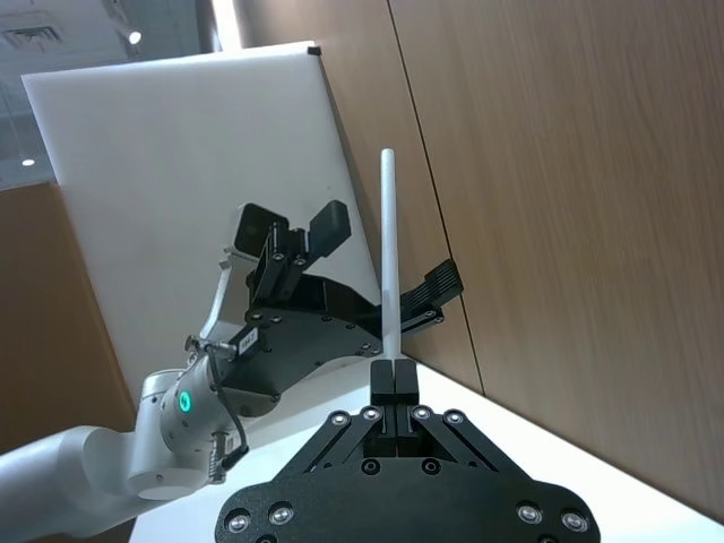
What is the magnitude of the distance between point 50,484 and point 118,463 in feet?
0.144

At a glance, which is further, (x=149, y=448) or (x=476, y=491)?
(x=149, y=448)

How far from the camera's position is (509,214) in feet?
1.611

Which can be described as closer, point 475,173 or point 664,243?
point 664,243

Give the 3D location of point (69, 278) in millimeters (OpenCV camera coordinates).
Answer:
(-523, 13, 782)

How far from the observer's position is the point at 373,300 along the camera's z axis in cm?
100.1

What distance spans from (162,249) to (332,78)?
479 mm

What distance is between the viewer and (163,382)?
0.360 metres

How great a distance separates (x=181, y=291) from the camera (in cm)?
86.9

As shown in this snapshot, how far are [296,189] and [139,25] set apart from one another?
296.0 cm

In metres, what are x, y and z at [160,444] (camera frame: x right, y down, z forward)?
(-0.151, 0.127, 0.326)

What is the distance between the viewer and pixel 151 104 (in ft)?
2.721

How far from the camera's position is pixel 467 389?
70.2cm

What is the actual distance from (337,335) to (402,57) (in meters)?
0.498

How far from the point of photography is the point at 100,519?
13.31 inches

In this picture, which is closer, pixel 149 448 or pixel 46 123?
pixel 149 448

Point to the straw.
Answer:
[387, 250]

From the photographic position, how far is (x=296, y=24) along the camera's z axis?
1019 millimetres
